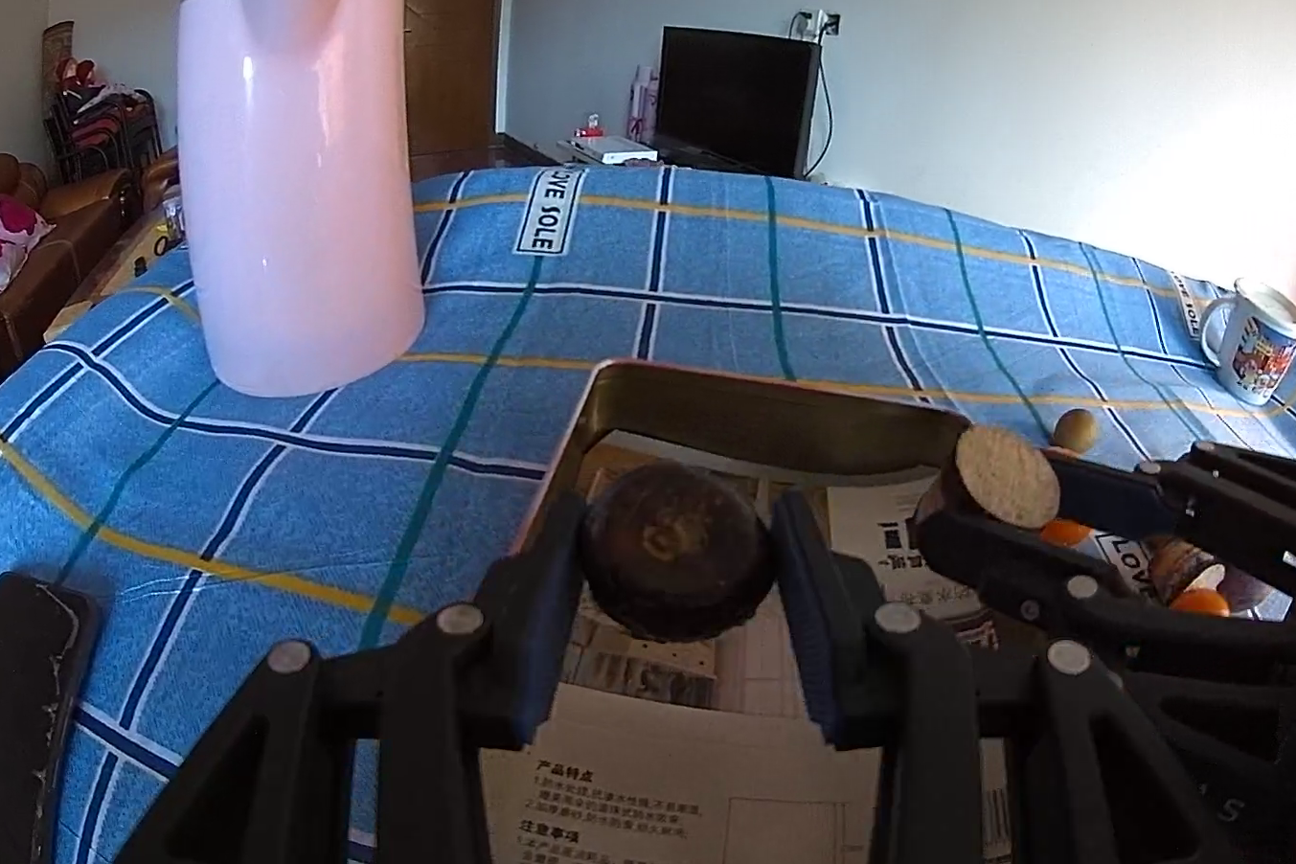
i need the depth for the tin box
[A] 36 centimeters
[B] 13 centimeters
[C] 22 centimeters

C

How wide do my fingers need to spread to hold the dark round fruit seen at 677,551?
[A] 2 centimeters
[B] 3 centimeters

B

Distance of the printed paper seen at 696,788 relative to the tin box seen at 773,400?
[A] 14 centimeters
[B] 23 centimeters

A

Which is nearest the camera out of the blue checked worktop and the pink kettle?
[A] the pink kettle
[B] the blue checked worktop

A

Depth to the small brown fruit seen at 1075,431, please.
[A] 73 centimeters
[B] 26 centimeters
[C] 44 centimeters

B

